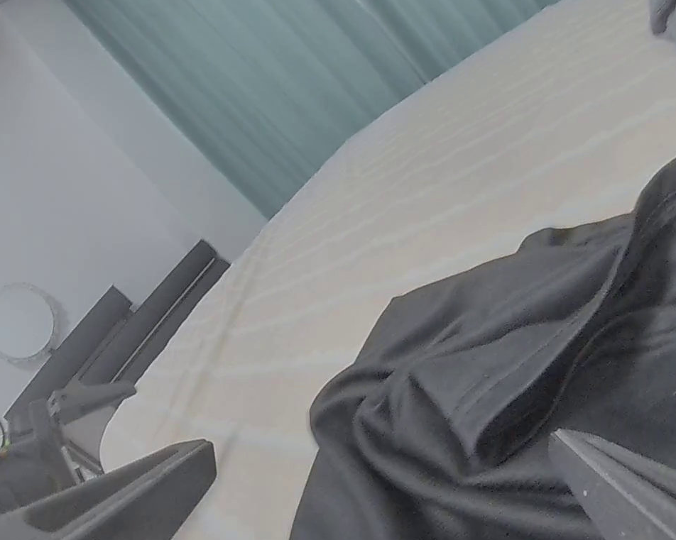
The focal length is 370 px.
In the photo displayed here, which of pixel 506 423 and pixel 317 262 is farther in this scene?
pixel 317 262

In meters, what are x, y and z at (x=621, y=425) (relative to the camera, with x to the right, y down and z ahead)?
(0.096, 0.054, 0.099)

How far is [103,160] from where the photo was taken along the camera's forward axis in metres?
2.179

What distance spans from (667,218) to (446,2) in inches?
61.32

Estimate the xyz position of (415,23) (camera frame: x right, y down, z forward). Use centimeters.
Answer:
(30.6, -103.4, 133.3)

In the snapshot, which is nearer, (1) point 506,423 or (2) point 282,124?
(1) point 506,423

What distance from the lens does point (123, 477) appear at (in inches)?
2.63

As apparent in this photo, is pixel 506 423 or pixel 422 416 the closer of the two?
pixel 506 423

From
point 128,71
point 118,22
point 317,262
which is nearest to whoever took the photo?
point 317,262

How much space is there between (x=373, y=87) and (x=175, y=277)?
1.648 meters

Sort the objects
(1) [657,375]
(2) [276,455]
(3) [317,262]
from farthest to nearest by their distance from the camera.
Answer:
(3) [317,262]
(2) [276,455]
(1) [657,375]

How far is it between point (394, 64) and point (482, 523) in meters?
1.737

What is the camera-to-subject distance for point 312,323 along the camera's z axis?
386 mm

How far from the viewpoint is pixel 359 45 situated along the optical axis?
151.1 cm

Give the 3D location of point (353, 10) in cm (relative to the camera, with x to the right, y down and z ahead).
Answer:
(4.8, -113.6, 140.5)

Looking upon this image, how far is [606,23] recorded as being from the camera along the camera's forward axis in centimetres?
40.7

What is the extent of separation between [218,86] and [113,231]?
44.82 inches

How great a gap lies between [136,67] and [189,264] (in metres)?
1.429

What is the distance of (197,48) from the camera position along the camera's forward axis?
1877 mm

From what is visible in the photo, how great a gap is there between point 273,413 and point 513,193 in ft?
0.913

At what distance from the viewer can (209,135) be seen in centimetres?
234.7

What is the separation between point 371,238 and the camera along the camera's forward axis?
0.445 meters

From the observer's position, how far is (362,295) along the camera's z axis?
1.147ft
